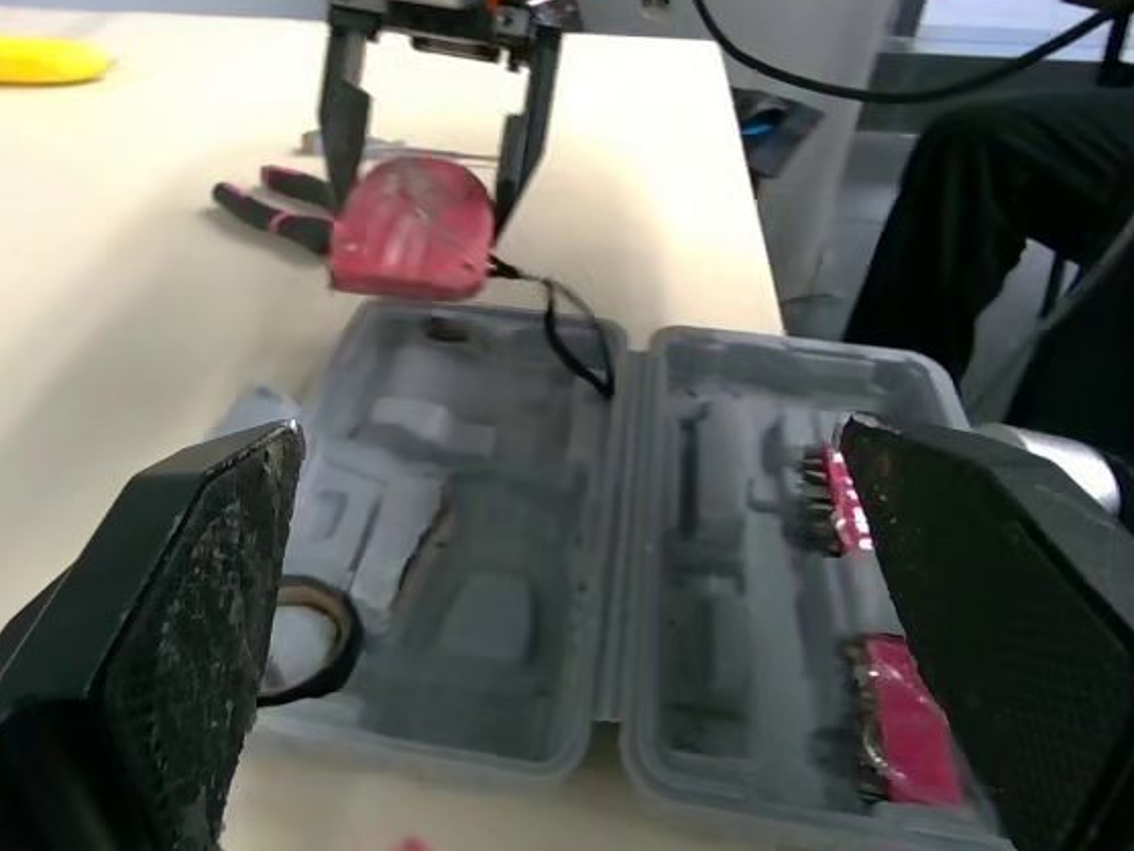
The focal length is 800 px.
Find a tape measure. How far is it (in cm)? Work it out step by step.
Location: (412, 227)
Edges: (333, 221), (494, 232)
Size in the image = √((494 − 333)² + (232 − 221)²) = 161 px
True size ≈ 5.9 cm
Distance = focal length × true size / size in the image = 800 × 5.9 / 161 = 29.3 cm
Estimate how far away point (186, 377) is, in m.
0.329
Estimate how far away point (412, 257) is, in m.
0.288
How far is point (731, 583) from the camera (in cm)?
24.5
